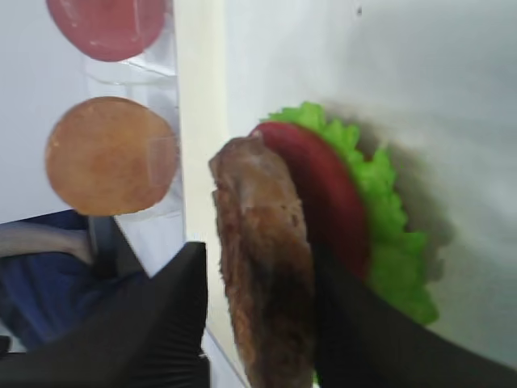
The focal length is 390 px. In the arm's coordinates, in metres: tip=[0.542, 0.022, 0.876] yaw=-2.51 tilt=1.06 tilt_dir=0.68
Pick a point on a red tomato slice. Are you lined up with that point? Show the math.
Red tomato slice: pixel (324, 193)
Where the gripper would land if lowered straight down: (320, 242)
Error right in the image ≈ -0.001 m
Error up in the image ≈ 0.017 m
Image right, in the arm's axes = (cos(yaw), sin(yaw)) = (cos(-2.51), sin(-2.51)) = (-0.807, -0.590)
Image up, in the arm's axes = (-sin(yaw), cos(yaw)) = (0.590, -0.807)
Move = error right × image right + error up × image up = -0.001 × (-0.807, -0.590) + 0.017 × (0.590, -0.807) = (0.011, -0.013) m
New position = tip + move = (0.542, 0.022) + (0.011, -0.013) = (0.553, 0.009) m
Distance to move = √(0.011² + (-0.013)²) = 0.017 m
Lined up (within 0.02 m)? 0.017 < 0.02, so yes
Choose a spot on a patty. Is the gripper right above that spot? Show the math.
Patty: pixel (262, 266)
Where the gripper would land if lowered straight down: (320, 242)
Error right in the image ≈ 0.014 m, after correcting for the viewing angle (in raw pixels, the point is left of the landing spot)
Error up in the image ≈ 0.009 m, after correcting for the viewing angle (in raw pixels, the point is below the landing spot)
Image right, in the arm's axes = (cos(yaw), sin(yaw)) = (cos(-2.51), sin(-2.51)) = (-0.807, -0.590)
Image up, in the arm's axes = (-sin(yaw), cos(yaw)) = (0.590, -0.807)
Move = error right × image right + error up × image up = 0.014 × (-0.807, -0.590) + 0.009 × (0.590, -0.807) = (-0.006, -0.016) m
New position = tip + move = (0.542, 0.022) + (-0.006, -0.016) = (0.536, 0.006) m
Distance to move = √((-0.006)² + (-0.016)²) = 0.017 m
Lined up (within 0.02 m)? 0.017 < 0.02, so yes
